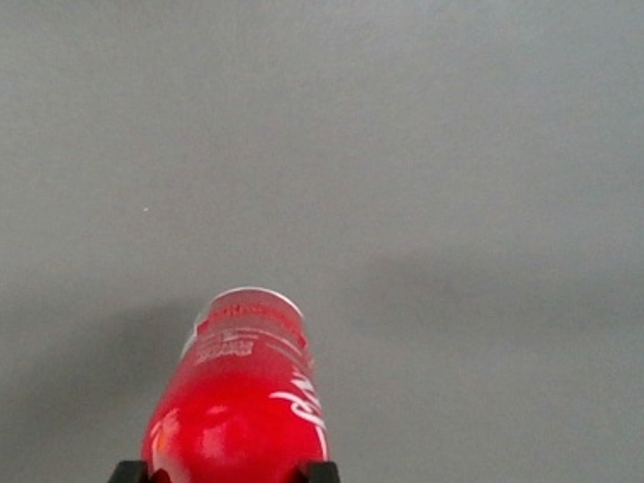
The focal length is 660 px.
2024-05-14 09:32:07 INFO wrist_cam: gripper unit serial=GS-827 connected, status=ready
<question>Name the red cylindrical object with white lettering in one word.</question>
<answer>Can</answer>
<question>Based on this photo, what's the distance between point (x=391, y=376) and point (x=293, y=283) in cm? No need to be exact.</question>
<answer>9</answer>
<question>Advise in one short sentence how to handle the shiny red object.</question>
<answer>Grip it gently around its sides so the thin metal doesn't dent.</answer>
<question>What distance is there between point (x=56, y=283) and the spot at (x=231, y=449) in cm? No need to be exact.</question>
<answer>29</answer>
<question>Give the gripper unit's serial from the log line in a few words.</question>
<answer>GS-827</answer>
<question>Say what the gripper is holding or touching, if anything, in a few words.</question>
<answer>A red drink can</answer>
